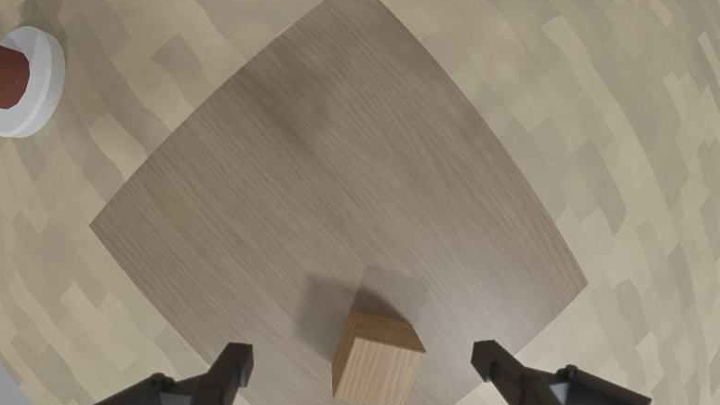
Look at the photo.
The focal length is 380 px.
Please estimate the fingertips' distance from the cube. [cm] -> 8.9 centimeters.
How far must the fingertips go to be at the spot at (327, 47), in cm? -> 19.0 centimeters.
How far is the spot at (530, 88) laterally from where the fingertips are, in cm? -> Right by 13.2 centimeters.
